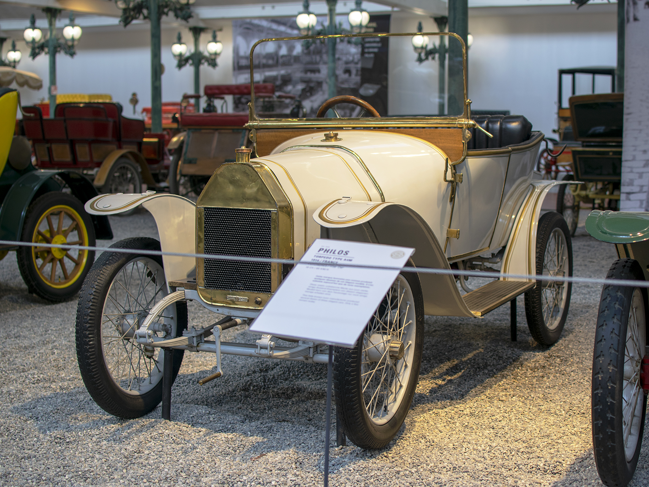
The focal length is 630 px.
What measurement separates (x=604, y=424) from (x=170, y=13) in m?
18.0

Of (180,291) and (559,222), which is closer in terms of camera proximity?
(180,291)

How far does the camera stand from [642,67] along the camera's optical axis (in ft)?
18.2

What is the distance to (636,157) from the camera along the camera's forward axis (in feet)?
18.9

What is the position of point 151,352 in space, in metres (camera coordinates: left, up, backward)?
(0.67, -0.42, -2.44)

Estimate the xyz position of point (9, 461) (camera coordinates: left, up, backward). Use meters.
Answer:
(1.09, -0.76, -2.21)

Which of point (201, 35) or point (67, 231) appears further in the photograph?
point (201, 35)

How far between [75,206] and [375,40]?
11703mm

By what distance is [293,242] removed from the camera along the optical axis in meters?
2.24

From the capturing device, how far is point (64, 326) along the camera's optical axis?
3.98 meters

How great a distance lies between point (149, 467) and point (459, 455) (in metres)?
1.06

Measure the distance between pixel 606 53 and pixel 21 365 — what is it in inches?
571

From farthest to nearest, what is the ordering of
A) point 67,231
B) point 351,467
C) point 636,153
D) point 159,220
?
point 636,153
point 67,231
point 159,220
point 351,467

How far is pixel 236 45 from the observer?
18.2 meters

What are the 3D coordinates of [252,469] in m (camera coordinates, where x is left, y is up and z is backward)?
(0.24, -0.75, -2.09)

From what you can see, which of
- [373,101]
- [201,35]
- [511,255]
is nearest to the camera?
[511,255]

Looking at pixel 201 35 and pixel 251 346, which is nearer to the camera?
pixel 251 346

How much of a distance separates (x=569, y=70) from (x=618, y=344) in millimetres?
11578

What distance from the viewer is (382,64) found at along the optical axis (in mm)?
14963

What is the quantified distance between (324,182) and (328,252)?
0.55m

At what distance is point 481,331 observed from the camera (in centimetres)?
379

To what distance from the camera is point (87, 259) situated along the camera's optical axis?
4826 mm

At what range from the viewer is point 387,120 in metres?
3.08
